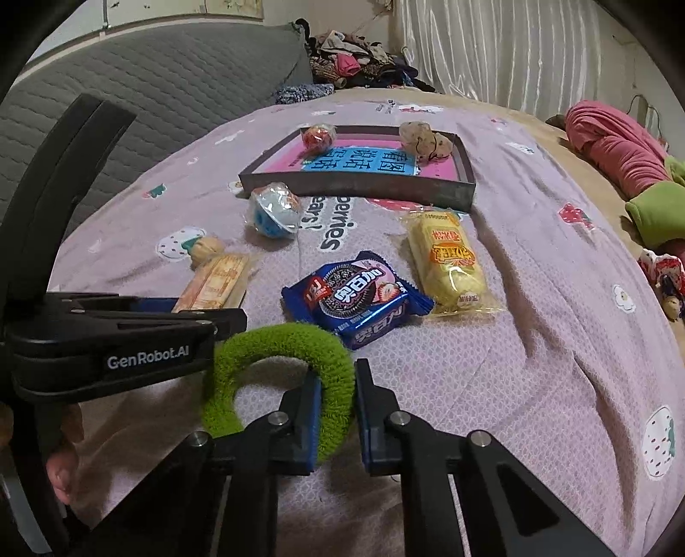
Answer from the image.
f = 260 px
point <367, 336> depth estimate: 0.147 m
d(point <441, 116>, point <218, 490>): 0.814 m
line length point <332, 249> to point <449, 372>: 0.138 m
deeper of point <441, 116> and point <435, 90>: Point <435, 90>
